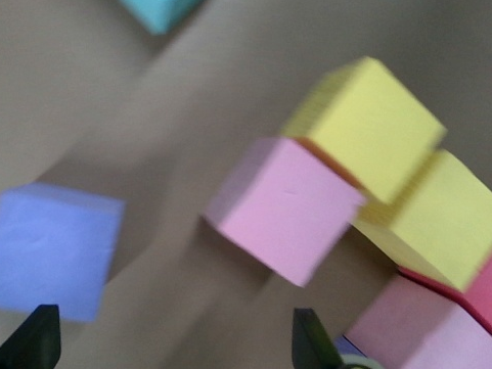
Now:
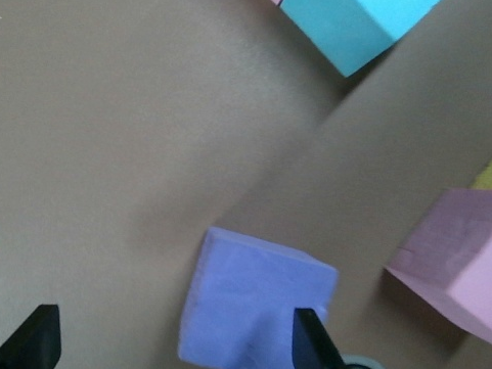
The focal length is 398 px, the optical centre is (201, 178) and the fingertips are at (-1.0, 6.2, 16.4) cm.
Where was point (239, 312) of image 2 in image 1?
[31, 257]
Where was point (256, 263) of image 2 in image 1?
[42, 211]
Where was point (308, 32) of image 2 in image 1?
out of view
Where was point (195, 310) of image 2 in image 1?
out of view
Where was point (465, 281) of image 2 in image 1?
[236, 219]
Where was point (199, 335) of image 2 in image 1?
out of view
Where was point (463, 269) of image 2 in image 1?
[235, 208]
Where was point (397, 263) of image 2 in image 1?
[207, 208]
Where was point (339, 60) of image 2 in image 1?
[142, 19]
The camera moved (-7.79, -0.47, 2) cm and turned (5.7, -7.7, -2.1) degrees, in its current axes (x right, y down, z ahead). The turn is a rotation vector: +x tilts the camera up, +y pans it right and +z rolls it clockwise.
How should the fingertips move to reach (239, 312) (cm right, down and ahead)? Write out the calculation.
Same point in image 1: (31, 257)
Lens distortion: small
With the camera's turn undone = (31, 257) rotated by (-5.7, 7.7, 2.1) degrees = (85, 289)
Parallax in x = 85 - 239 = -154 px
Pixels from centre = 85 - 201 = -116 px
Depth = (focal length * move right - pixels from centre * move ahead) / parallax = (398 * (-7.79) - (-116) * 2) / (-154) = (-3100.42 - (-232)) / (-154) = -2868.42 / (-154) = 18.6 cm
Right of the camera = (x - centre x) * depth / focal length = (239 - 201) * 18.6 / 398 = 1.8 cm
Down from the camera = (y - centre y) * depth / focal length = (312 - 178) * 18.6 / 398 = 6.3 cm
Offset = (right, down, depth) - fingertips = (1.8, 6.3, 18.6) - (-1.0, 6.2, 16.4) = (2.8, 0.1, 2.2) cm
Between the fingers? no
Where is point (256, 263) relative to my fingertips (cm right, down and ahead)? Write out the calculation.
Same point in image 1: (42, 211)
Lens distortion: small
With the camera's turn undone = (42, 211) rotated by (-5.7, 7.7, 2.1) degrees = (98, 244)
Parallax in x = 98 - 256 = -158 px
Pixels from centre = 98 - 201 = -103 px
Depth = (focal length * move right - pixels from centre * move ahead) / parallax = (398 * (-7.79) - (-103) * 2) / (-158) = (-3100.42 - (-206)) / (-158) = -2894.42 / (-158) = 18.3 cm
Right of the camera = (x - centre x) * depth / focal length = (256 - 201) * 18.3 / 398 = 2.5 cm
Down from the camera = (y - centre y) * depth / focal length = (263 - 178) * 18.3 / 398 = 3.9 cm
Offset = (right, down, depth) - fingertips = (2.5, 3.9, 18.3) - (-1.0, 6.2, 16.4) = (3.5, -2.3, 1.9) cm
Between the fingers? no
